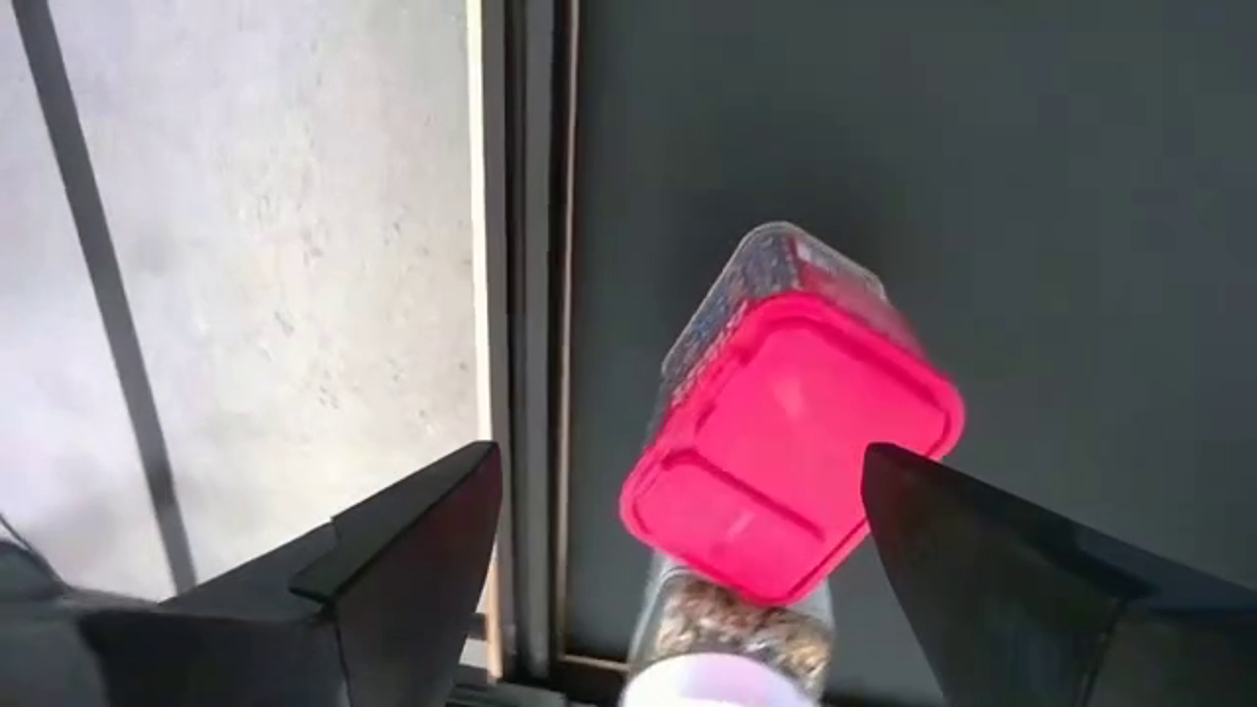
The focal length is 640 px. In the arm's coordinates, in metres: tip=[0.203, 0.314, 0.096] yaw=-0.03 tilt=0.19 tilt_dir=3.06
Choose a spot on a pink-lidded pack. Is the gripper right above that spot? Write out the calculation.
Pink-lidded pack: at (792, 448)
Going straight down, the gripper lands at: (701, 432)
Offset right in the picture: about 0.017 m
Offset up in the picture: about -0.002 m
Picture right, in the arm's axes = (cos(yaw), sin(yaw)) = (cos(-0.03), sin(-0.03)) = (1.000, -0.030)
Picture up, in the arm's axes = (-sin(yaw), cos(yaw)) = (0.030, 1.000)
Move = offset right * picture right + offset up * picture up = 0.017 * (1.000, -0.030) + (-0.002) * (0.030, 1.000) = (0.017, -0.003) m
Goal = tip + move = (0.203, 0.314) + (0.017, -0.003) = (0.220, 0.311) m
Length of the move = sqrt(0.017^2 + (-0.003)^2) = 0.017 m
Lined up (within 0.02 m)? 0.017 < 0.02, so yes
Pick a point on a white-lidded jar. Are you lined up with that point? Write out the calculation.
White-lidded jar: at (731, 639)
Going straight down, the gripper lands at: (701, 432)
Offset right in the picture: about 0.008 m
Offset up in the picture: about -0.047 m
Picture right, in the arm's axes = (cos(yaw), sin(yaw)) = (cos(-0.03), sin(-0.03)) = (1.000, -0.030)
Picture up, in the arm's axes = (-sin(yaw), cos(yaw)) = (0.030, 1.000)
Move = offset right * picture right + offset up * picture up = 0.008 * (1.000, -0.030) + (-0.047) * (0.030, 1.000) = (0.007, -0.047) m
Goal = tip + move = (0.203, 0.314) + (0.007, -0.047) = (0.210, 0.267) m
Length of the move = sqrt(0.007^2 + (-0.047)^2) = 0.048 m
Lined up (within 0.02 m)? 0.048 >= 0.02, so no
